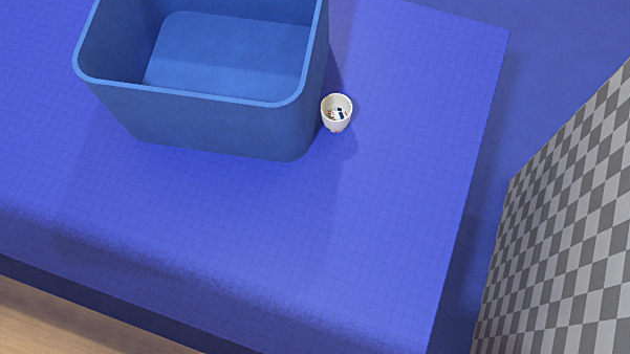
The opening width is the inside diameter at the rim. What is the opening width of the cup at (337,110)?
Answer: about 2.1 in
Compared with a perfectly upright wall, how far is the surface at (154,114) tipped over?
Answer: about 0°
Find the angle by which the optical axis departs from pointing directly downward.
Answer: about 20°
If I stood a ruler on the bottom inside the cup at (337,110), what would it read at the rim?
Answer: about 2.2 in
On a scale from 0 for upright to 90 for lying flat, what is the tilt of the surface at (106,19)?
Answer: about 0°
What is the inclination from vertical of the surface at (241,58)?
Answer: about 90°
